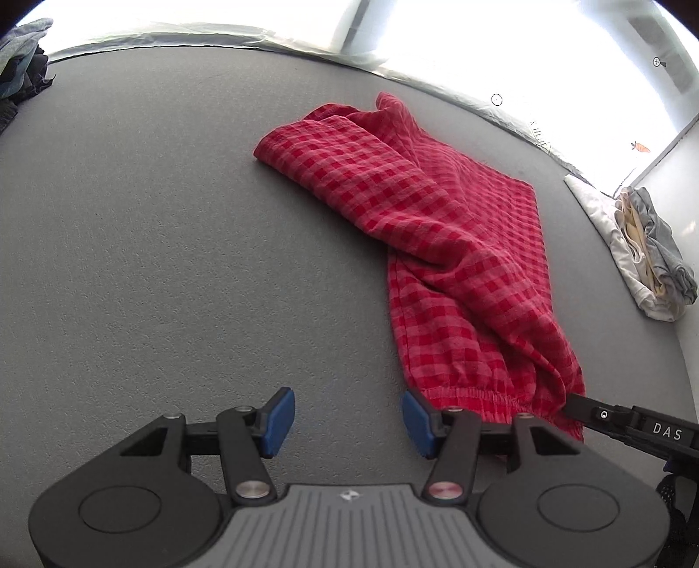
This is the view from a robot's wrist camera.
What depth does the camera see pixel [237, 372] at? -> 18.3 cm.
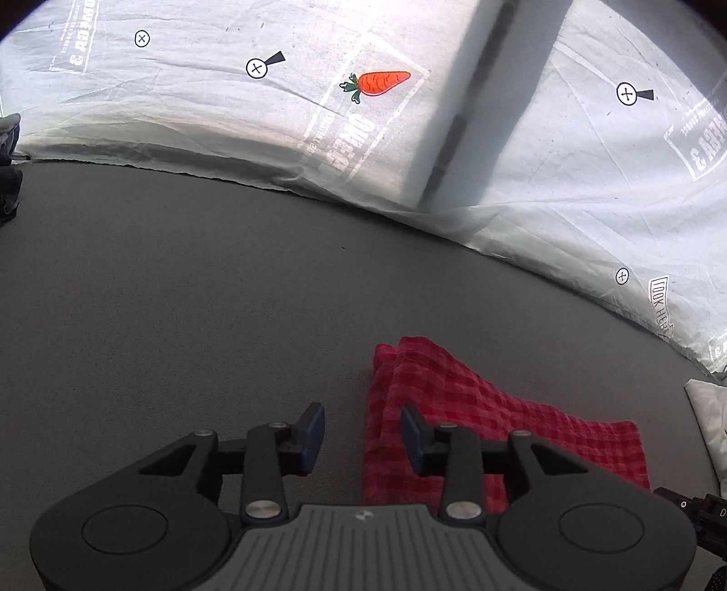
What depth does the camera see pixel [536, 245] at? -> 39.6 cm.
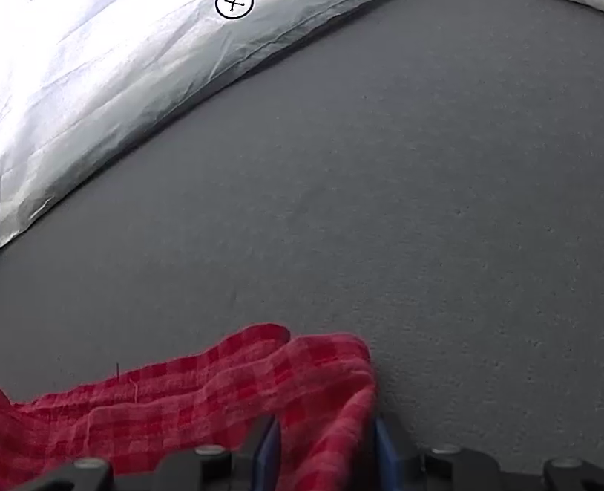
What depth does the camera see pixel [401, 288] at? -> 20.3 cm.
